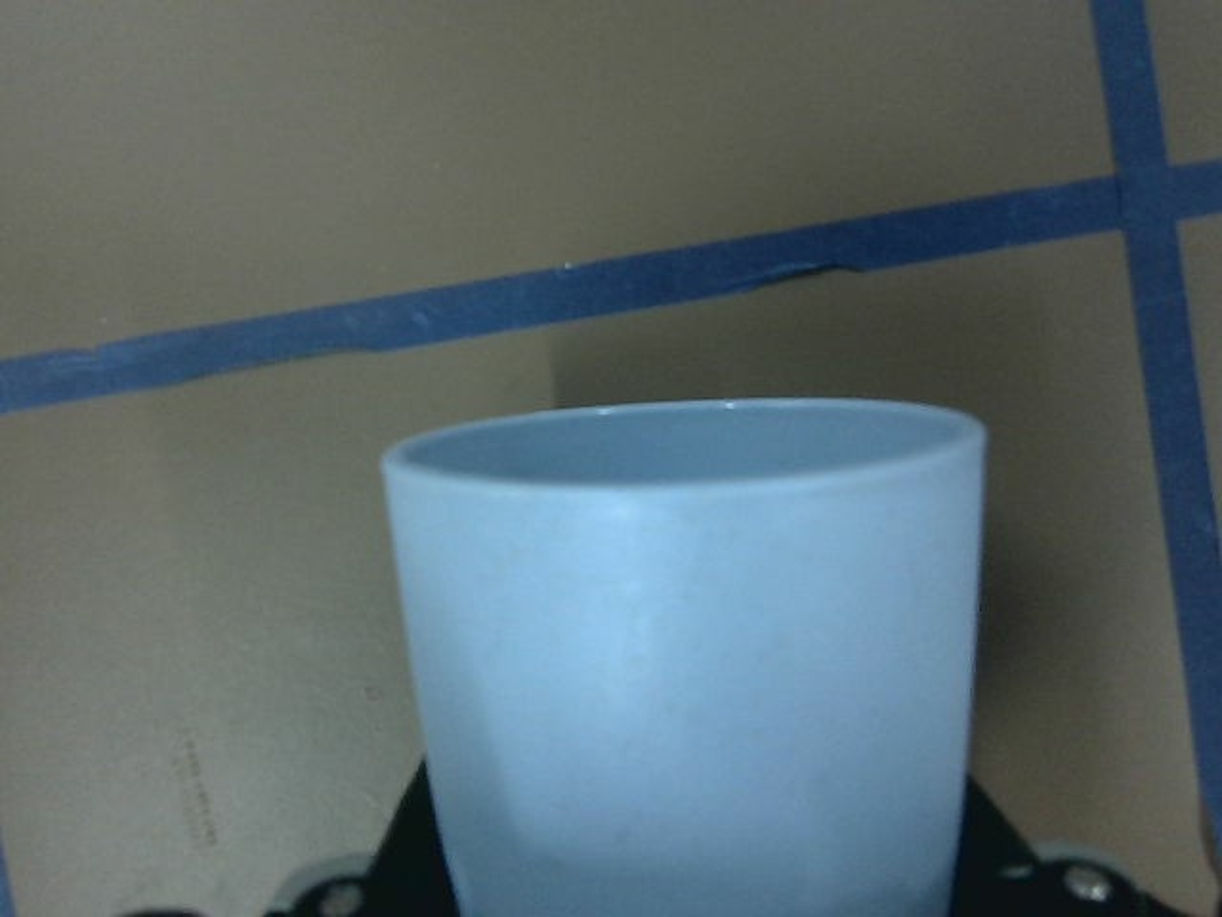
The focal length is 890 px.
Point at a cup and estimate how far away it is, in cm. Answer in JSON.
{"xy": [694, 612], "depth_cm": 8.9}
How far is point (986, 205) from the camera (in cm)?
16.3
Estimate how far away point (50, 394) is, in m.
0.165
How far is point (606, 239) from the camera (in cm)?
16.4
